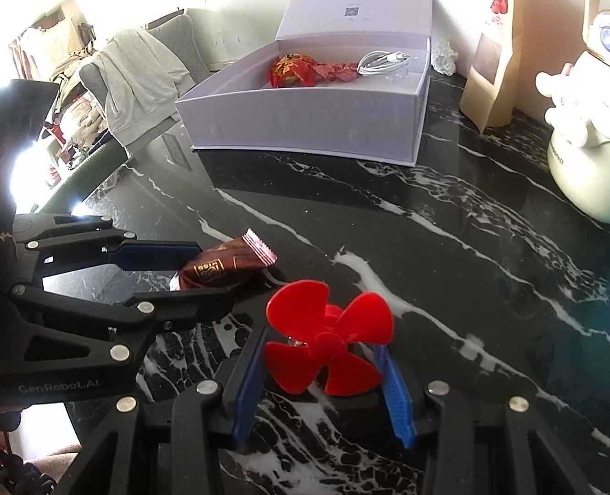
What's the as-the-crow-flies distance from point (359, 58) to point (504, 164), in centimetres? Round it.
25 cm.
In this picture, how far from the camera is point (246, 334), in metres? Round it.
0.14 m.
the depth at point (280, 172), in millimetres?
216 mm.
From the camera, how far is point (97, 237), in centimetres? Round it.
13 cm.
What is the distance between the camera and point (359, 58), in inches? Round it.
13 in.
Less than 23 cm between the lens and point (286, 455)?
Yes.
